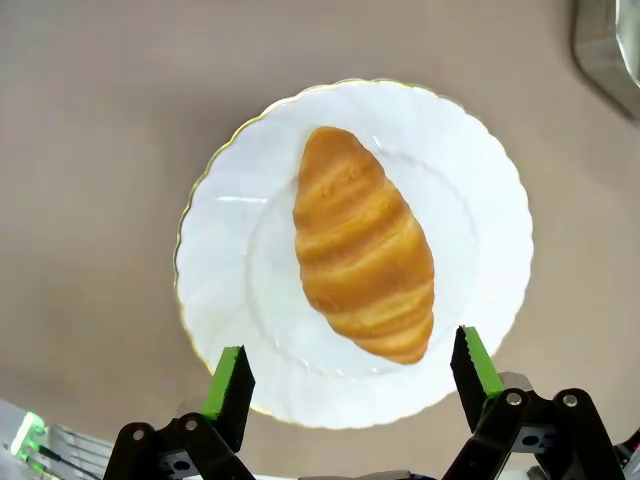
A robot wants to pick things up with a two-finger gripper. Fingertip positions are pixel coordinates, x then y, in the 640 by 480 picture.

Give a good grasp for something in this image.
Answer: [[279, 278], [437, 241]]

